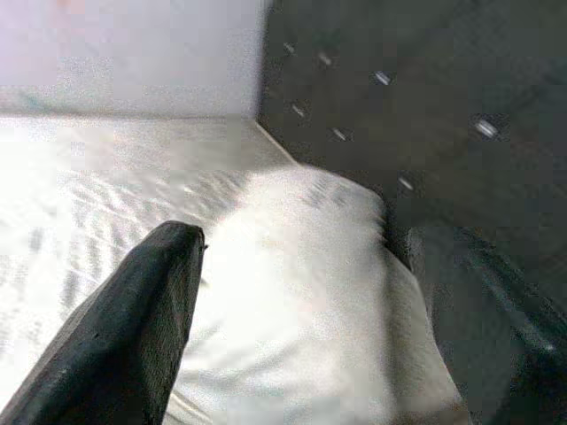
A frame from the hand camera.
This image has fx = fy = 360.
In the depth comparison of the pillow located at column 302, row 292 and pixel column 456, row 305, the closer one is pixel column 456, row 305.
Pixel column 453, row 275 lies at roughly 0.082 m from the camera.
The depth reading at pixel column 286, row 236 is 0.553 m.
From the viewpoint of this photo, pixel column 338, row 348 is 0.422 m away.
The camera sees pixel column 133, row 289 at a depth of 0.066 m.
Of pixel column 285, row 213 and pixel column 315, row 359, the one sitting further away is pixel column 285, row 213.
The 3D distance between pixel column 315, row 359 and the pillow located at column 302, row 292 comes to 0.085 m.
